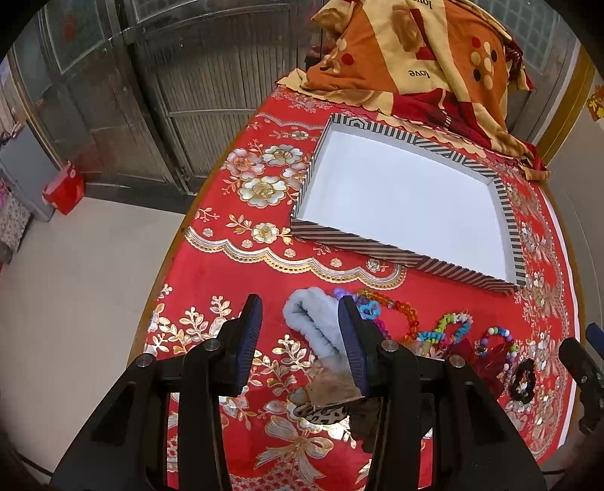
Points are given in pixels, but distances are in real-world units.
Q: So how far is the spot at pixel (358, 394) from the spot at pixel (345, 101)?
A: 50.1 centimetres
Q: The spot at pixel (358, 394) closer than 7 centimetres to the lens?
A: no
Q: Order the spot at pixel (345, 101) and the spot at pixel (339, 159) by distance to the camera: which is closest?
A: the spot at pixel (339, 159)
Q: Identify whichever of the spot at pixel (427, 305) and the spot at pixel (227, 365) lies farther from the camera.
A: the spot at pixel (427, 305)
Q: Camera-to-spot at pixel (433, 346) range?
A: 20.4 centimetres
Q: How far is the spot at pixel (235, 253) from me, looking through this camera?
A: 25.5 centimetres
